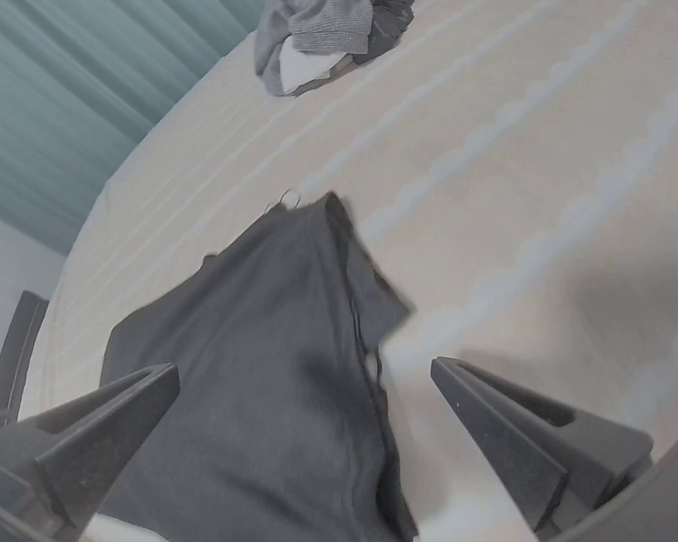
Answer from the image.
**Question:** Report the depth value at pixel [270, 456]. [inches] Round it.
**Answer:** I'd estimate 5 in.

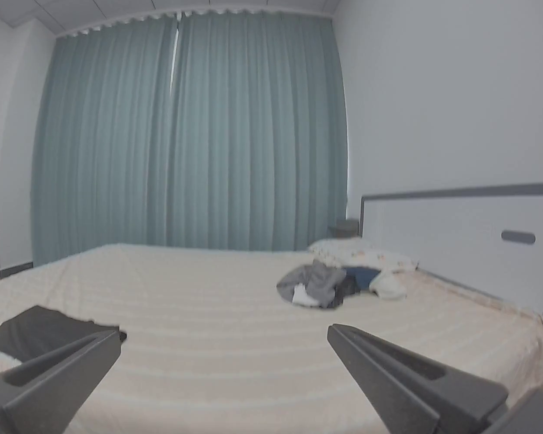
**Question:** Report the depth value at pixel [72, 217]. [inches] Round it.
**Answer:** I'd estimate 66 in.

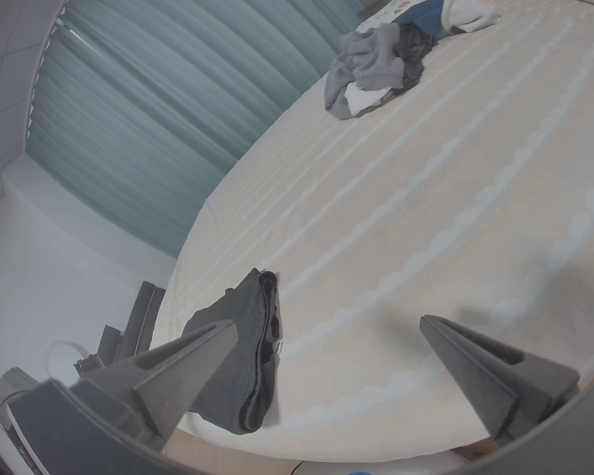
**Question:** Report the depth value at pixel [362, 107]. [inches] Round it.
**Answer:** I'd estimate 13 in.

